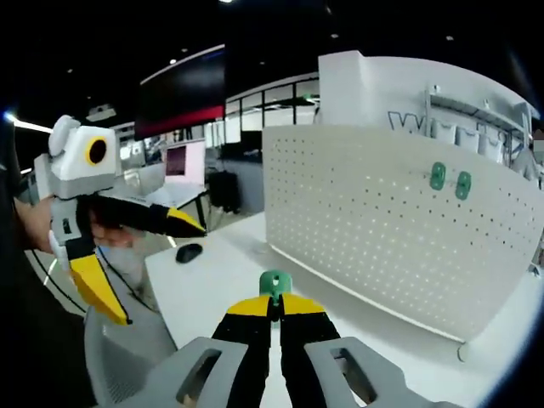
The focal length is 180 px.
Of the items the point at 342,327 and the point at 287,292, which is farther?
the point at 342,327

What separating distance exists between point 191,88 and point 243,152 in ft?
7.946

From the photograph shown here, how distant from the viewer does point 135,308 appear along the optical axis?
0.808 feet

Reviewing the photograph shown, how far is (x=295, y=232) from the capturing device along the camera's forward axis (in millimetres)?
477

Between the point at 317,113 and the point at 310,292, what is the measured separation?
8.823ft

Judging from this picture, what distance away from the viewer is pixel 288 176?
1.431 feet

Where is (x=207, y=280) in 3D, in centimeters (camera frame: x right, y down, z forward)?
(-18.3, 18.9, 43.9)

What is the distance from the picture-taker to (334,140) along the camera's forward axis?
317 mm

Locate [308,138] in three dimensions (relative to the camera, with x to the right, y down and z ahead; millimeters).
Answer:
(70, -153, 361)

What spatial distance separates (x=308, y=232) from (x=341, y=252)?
0.317ft

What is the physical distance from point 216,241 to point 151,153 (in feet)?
14.672

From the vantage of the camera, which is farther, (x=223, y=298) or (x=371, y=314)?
(x=223, y=298)

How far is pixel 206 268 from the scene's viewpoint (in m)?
0.482

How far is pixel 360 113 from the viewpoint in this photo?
2062 millimetres

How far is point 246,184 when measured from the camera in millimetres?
2606

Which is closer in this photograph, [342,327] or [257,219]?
[342,327]

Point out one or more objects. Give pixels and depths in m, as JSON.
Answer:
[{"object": "pegboard", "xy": [383, 229], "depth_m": 0.293}, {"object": "hook assembly", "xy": [275, 284], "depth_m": 0.124}, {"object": "plate", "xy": [399, 221], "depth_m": 0.264}]

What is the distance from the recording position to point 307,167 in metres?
0.387
